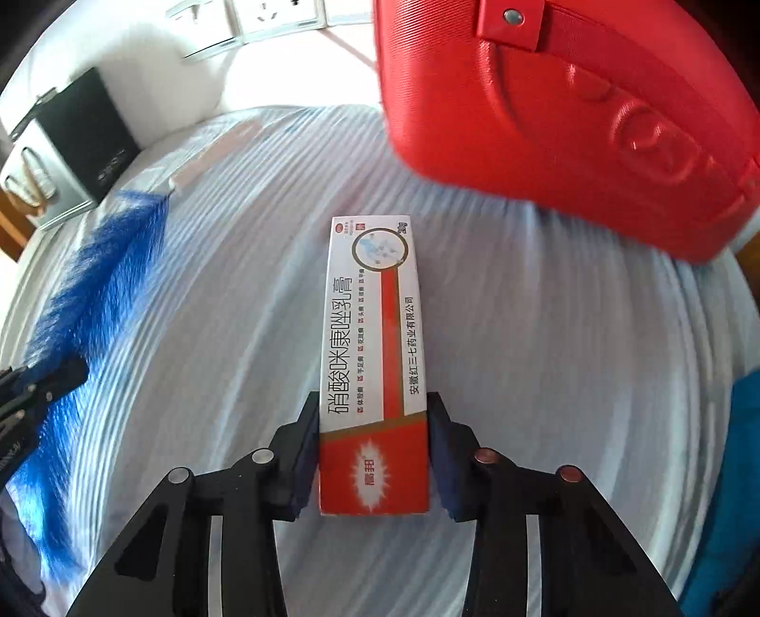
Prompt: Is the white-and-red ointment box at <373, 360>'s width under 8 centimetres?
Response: Yep.

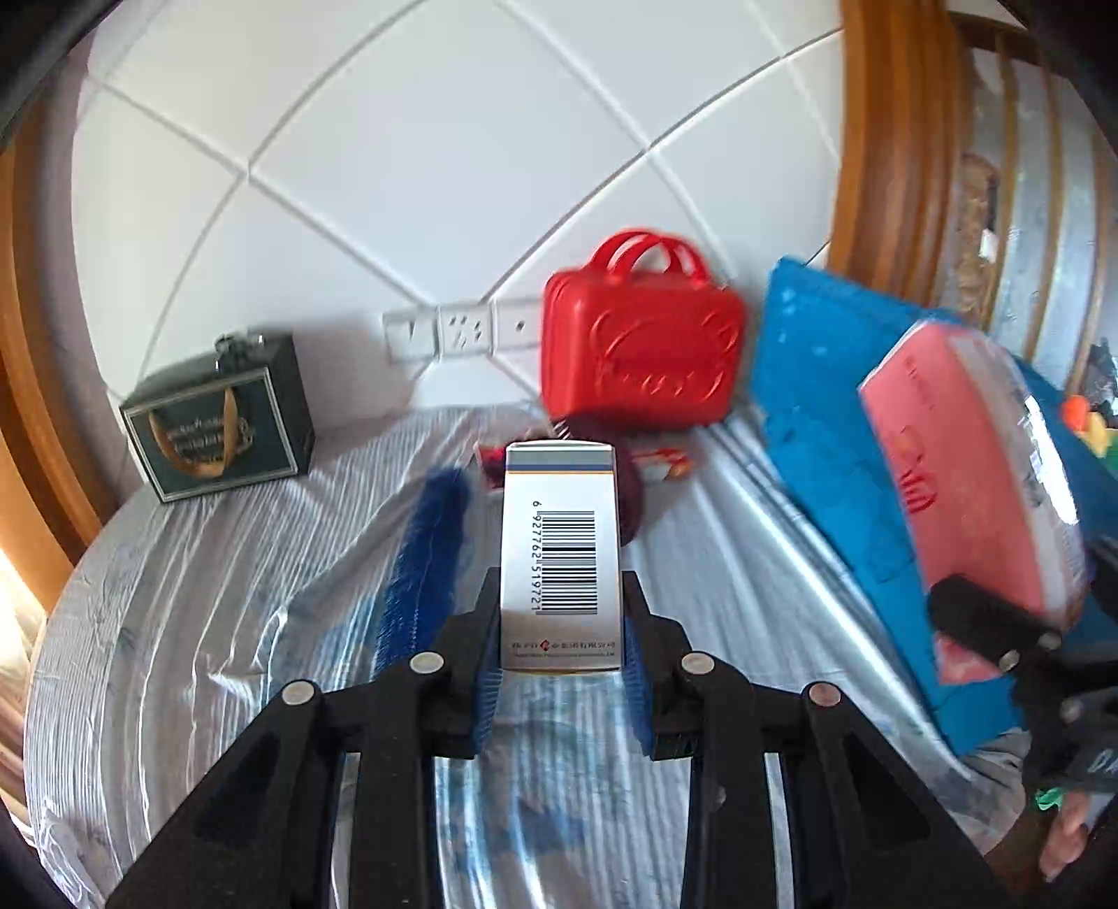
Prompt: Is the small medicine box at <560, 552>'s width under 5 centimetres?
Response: Yep.

